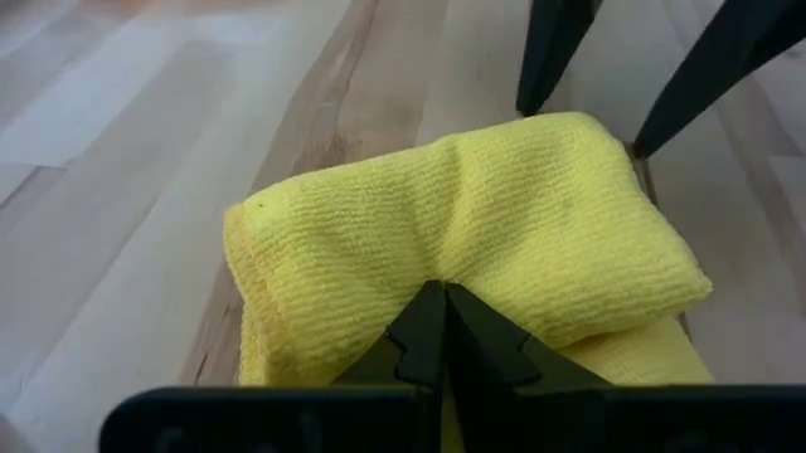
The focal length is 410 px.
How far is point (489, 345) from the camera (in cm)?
7.0
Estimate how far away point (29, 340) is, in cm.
10.9
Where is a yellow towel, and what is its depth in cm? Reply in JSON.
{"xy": [505, 209], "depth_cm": 10.4}
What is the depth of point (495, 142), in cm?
11.0
